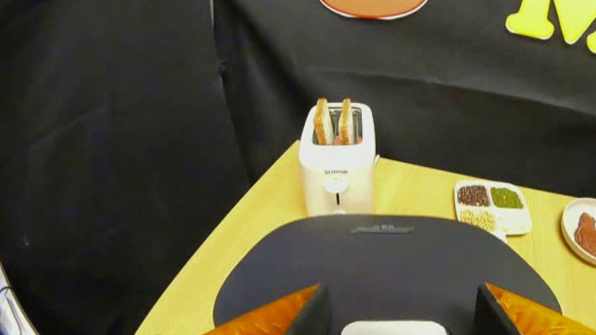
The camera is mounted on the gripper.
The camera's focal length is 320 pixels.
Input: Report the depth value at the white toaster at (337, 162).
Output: 44.2 centimetres
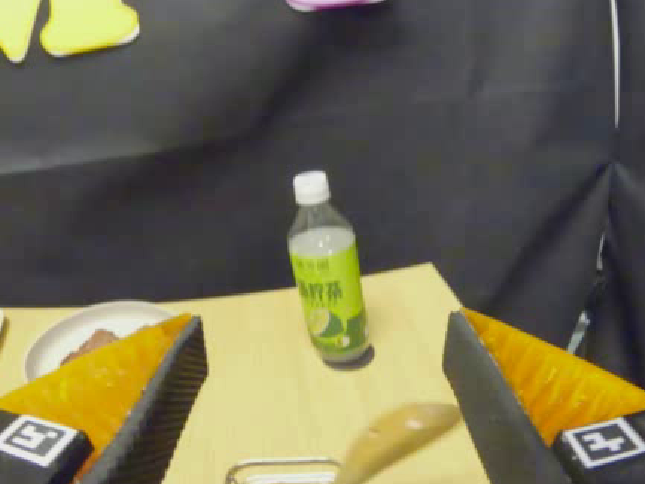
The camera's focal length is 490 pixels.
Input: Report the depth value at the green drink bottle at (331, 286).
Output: 43.3 centimetres
